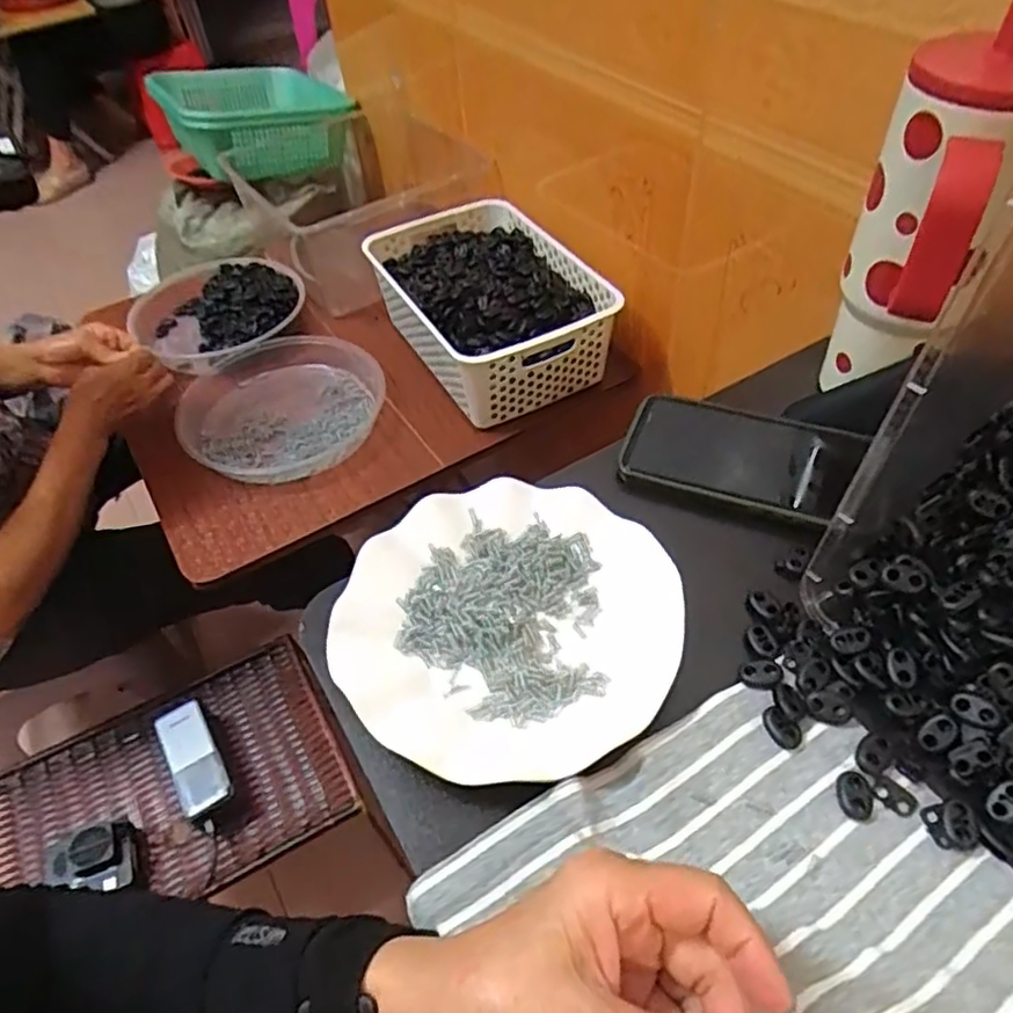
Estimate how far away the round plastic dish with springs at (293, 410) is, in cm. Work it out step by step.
Edge pixels: (190, 456), (378, 363)
Real size ≈ 25.1 cm
Size in the image = √((378 - 190)² + (456 - 363)²) = 210 px
Focal length ≈ 720 px
Depth = focal length × real size / size in the image = 720 × 25.1 / 210 = 86.1 cm
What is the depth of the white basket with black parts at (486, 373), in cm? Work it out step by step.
Edge pixels: (463, 205), (549, 405)
Real size ≈ 26.9 cm
Size in the image = √((549 - 463)² + (405 - 205)²) = 218 px
Depth = focal length × real size / size in the image = 720 × 26.9 / 218 = 88.8 cm
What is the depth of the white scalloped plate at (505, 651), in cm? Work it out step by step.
Edge pixels: (325, 637), (684, 635)
Real size ≈ 19.8 cm
Size in the image = √((684 - 325)² + (637 - 635)²) = 359 px
Depth = focal length × real size / size in the image = 720 × 19.8 / 359 = 39.7 cm
